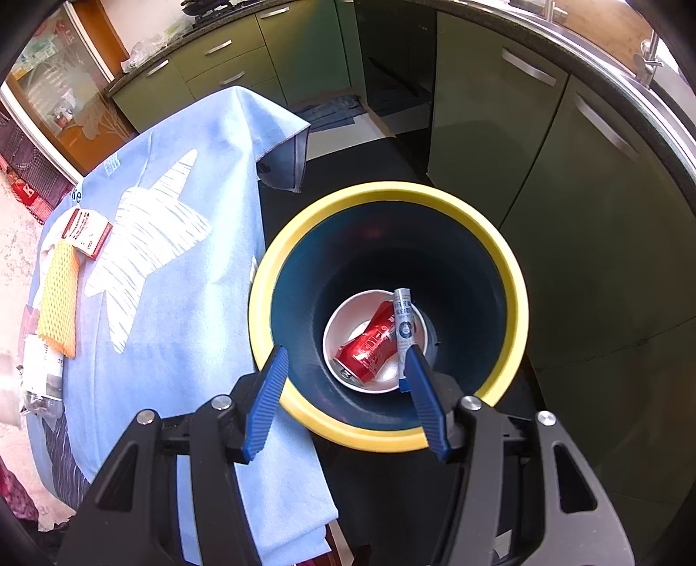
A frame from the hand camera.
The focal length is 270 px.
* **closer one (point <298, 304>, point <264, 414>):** point <264, 414>
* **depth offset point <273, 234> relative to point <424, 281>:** 724 mm
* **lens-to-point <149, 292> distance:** 186 mm
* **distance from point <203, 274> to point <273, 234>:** 891 mm
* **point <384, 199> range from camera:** 247 mm
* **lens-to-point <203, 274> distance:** 181 mm
